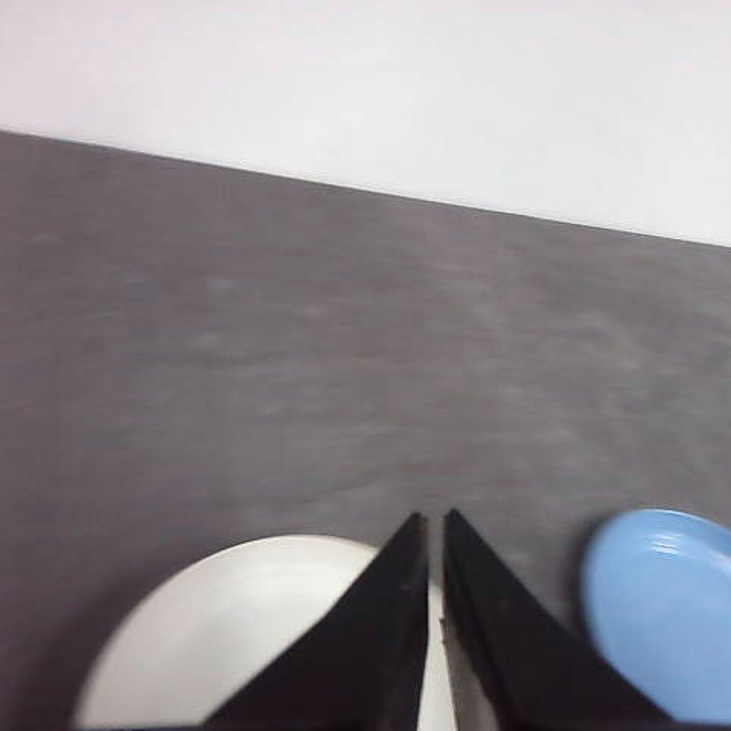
gripper to the blue plate at (715,625): go left or go right? Format: JSON
=> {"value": "right"}
How should the jaws travel relative to themselves to get to the white plate at (244,641) (inches)? Format: JSON Positive means right and up and forward.
=> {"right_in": -4.2, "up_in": -8.0, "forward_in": 7.8}
wrist view, how much up or down to line the jaws with the blue plate at (715,625) (inches)? Format: JSON Use signs: + is up.
=> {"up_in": -10.8}
how much further does the gripper need to advance to be level with the blue plate at (715,625)
Use inches. Format: JSON
=> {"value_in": 11.6}
